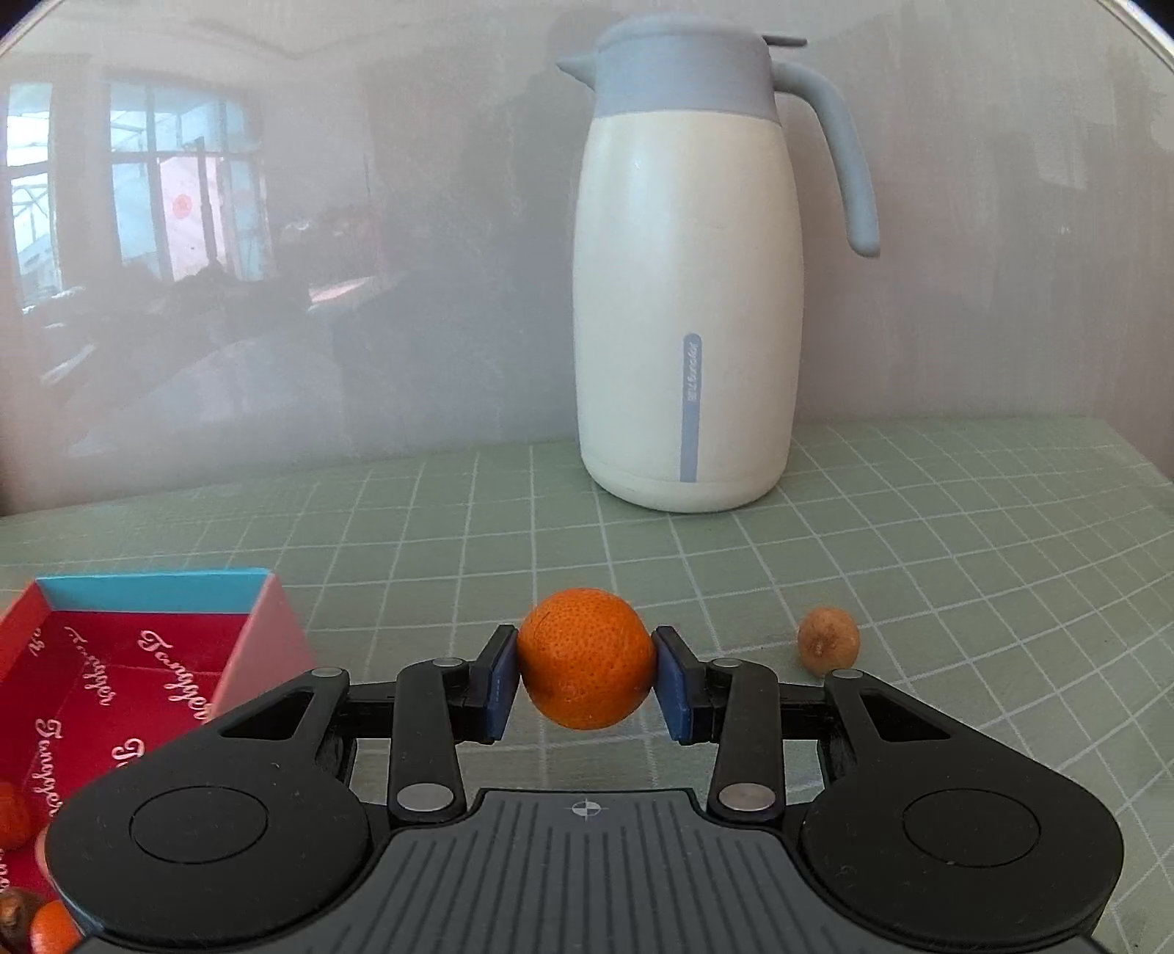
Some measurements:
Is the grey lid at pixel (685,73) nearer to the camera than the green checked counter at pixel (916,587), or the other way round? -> grey lid
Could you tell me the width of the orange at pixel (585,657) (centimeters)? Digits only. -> 3.2
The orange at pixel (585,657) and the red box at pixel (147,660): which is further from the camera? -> red box
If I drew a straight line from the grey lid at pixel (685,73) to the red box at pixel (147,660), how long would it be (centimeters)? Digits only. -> 36.8
